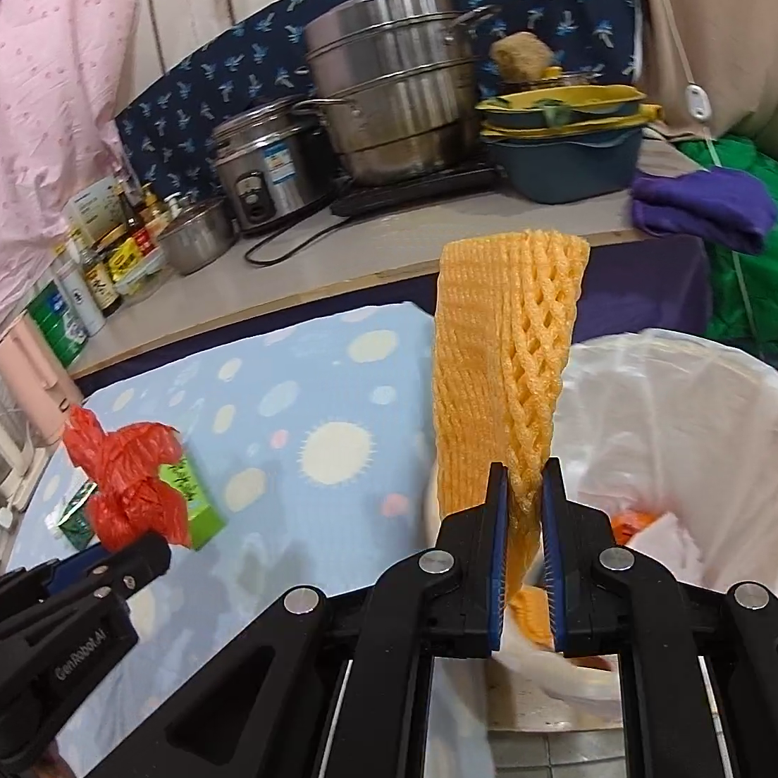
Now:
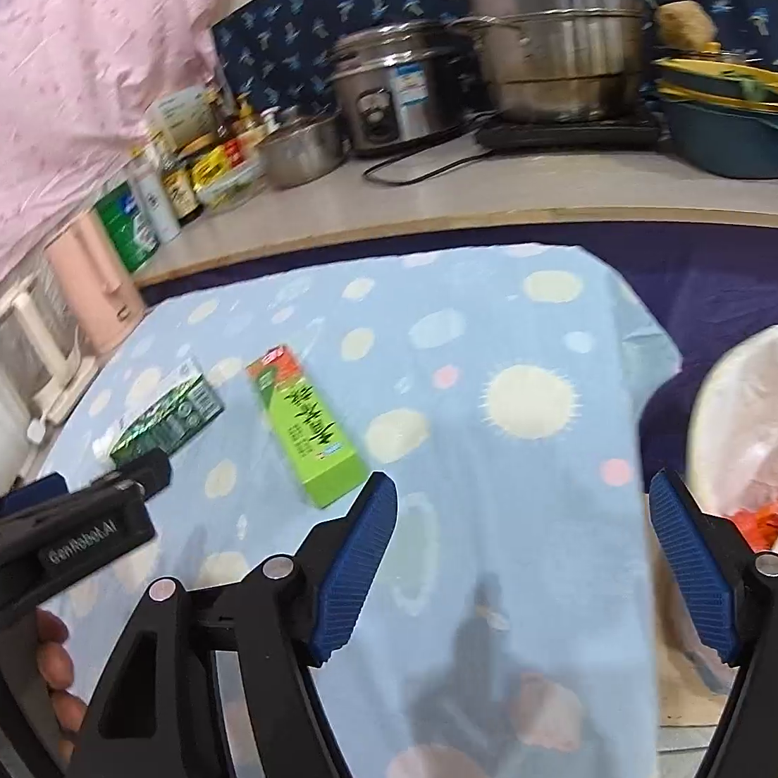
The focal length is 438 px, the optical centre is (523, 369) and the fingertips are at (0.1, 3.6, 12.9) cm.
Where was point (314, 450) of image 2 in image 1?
[183, 507]
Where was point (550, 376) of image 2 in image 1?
[355, 429]
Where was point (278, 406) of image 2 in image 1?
[163, 475]
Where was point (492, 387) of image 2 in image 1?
[308, 444]
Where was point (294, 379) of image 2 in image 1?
[175, 453]
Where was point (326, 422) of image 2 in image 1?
[192, 484]
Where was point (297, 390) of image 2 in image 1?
[176, 462]
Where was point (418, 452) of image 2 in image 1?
[258, 501]
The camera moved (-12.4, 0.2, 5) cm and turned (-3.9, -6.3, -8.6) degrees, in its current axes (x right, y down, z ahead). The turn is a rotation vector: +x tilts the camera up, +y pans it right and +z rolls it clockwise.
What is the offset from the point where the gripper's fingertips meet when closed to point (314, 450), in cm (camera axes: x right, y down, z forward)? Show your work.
In image 1: (183, 507)
Lens distortion: too large to triangulate
Depth ~ 23.7 cm
Right of the camera ~ -12.5 cm
Down from the camera ~ 4.9 cm
From the fingertips = (right, down, depth) - fingertips = (-12.5, 4.9, 23.7) - (0.1, 3.6, 12.9) = (-12.6, 1.3, 10.8) cm
Would the fingertips close on that exact spot? no
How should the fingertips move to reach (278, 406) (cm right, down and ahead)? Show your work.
In image 1: (163, 475)
Lens distortion: too large to triangulate
Depth ~ 26.7 cm
Right of the camera ~ -16.9 cm
Down from the camera ~ 2.6 cm
From the fingertips = (right, down, depth) - fingertips = (-16.9, 2.6, 26.7) - (0.1, 3.6, 12.9) = (-17.0, -1.0, 13.8) cm
Would the fingertips close on that exact spot? no
